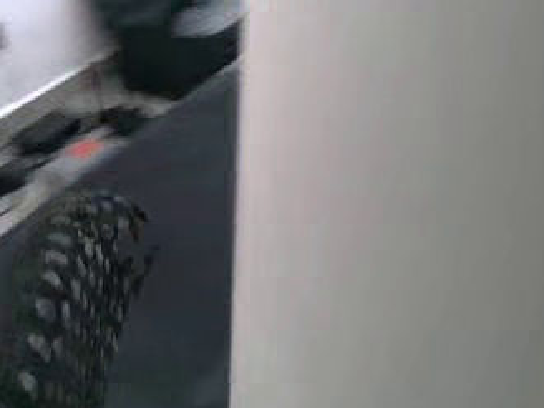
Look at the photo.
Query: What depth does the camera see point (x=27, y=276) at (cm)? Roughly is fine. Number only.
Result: 7
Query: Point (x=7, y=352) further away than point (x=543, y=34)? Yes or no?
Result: Yes
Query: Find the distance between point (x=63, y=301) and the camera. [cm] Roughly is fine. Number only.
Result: 7
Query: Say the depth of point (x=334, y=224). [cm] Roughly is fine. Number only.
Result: 5
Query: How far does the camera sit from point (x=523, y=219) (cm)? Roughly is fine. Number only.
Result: 4
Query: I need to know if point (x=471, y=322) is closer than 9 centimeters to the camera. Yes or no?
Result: Yes
